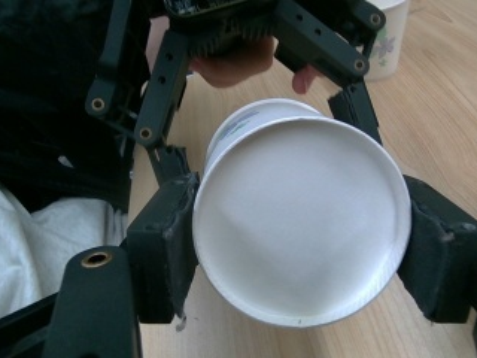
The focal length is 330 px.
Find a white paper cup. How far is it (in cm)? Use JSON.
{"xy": [301, 214], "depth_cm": 7.8}
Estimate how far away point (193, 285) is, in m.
0.251
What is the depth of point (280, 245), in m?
0.079
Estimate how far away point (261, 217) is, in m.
0.078
